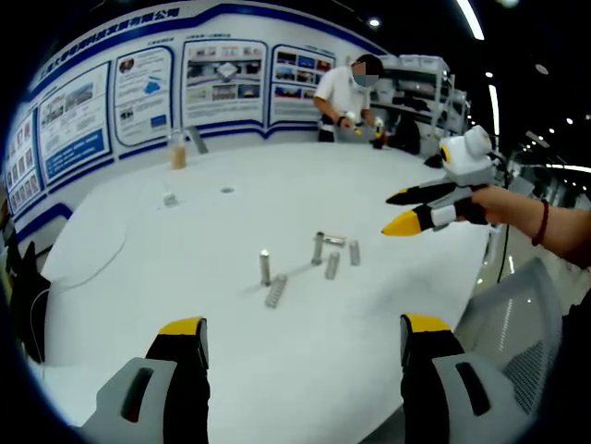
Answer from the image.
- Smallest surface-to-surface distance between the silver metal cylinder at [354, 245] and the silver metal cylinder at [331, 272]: 2.0 cm
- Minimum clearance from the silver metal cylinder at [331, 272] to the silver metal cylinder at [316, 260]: 1.2 cm
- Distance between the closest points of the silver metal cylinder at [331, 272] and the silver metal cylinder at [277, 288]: 6.0 cm
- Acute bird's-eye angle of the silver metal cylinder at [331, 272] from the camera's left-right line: 72 deg
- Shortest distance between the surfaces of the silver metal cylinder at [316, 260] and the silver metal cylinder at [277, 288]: 5.0 cm
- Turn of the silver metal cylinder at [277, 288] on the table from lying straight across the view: 75 deg
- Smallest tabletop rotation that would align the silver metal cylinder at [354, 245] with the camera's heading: 10 deg
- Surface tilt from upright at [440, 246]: 90 deg
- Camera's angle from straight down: 57 deg
